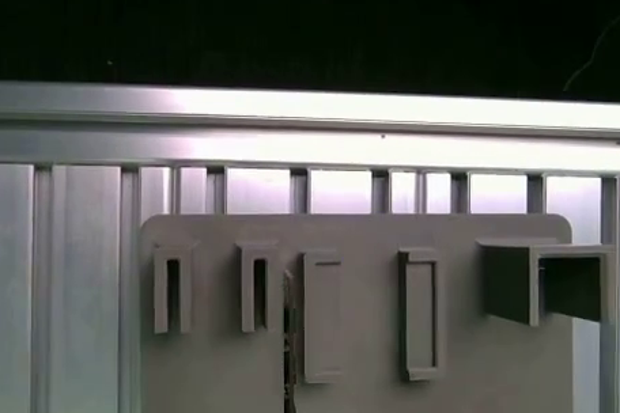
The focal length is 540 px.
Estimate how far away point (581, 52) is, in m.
1.127
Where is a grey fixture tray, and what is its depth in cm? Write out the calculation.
Pixel: (437, 347)
Opposite edges: (142, 380), (570, 380)
Span in pixels = 570 - 142 = 428 px
Real span: about 20.5 cm
Distance = focal length * real span / span in pixels = 540 * 20.5 / 428 = 25.9 cm
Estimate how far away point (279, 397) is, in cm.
24.9
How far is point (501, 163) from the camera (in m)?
0.265
